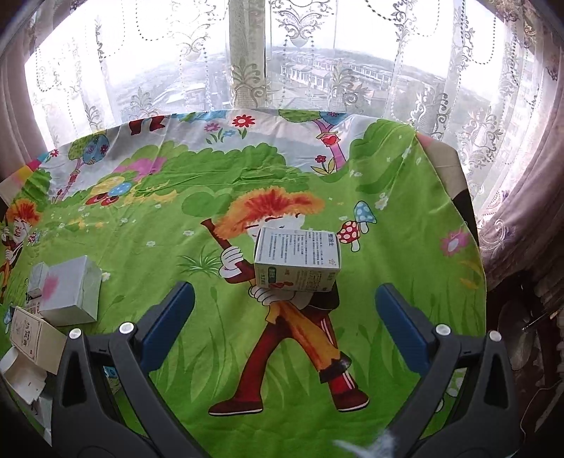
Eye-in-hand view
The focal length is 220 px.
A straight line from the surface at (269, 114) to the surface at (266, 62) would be 4.3 inches long.
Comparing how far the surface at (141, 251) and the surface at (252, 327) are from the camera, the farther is the surface at (141, 251).
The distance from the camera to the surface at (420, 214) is 6.6 inches.
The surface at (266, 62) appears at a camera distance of 13.3 inches.
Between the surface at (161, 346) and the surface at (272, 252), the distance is 4.4 inches.
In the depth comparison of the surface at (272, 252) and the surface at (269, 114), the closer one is the surface at (272, 252).
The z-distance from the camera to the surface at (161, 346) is 2.6 inches.
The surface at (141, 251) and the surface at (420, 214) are 11.7 inches apart.
